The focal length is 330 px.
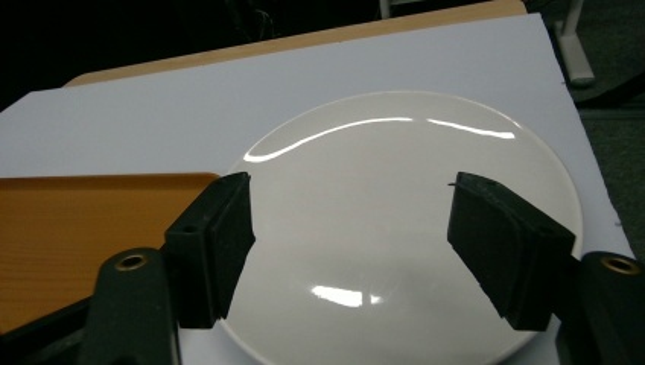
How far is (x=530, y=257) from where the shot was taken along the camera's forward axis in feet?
0.206

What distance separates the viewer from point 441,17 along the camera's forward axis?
0.411m

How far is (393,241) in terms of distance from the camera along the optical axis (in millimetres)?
179

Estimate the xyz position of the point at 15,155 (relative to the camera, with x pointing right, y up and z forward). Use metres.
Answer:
(-0.388, 0.033, 0.417)

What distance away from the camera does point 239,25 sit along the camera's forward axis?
62.37 inches

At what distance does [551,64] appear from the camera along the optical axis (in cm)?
25.8

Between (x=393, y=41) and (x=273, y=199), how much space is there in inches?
9.31

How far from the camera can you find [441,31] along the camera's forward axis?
342 millimetres

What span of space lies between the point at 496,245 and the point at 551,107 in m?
0.205

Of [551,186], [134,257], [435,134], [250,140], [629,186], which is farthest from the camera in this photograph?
[629,186]

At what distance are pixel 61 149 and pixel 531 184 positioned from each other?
1.571ft

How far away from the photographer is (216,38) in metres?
1.478

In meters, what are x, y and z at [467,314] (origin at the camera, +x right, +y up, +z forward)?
(0.060, -0.055, 0.136)

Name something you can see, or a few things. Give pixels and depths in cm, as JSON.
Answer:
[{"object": "plate", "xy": [396, 221], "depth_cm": 18.8}]

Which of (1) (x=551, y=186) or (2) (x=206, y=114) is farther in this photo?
(2) (x=206, y=114)

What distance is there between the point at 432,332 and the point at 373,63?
27.2 centimetres

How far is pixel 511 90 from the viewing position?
0.248m

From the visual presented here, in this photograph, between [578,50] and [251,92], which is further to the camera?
[578,50]
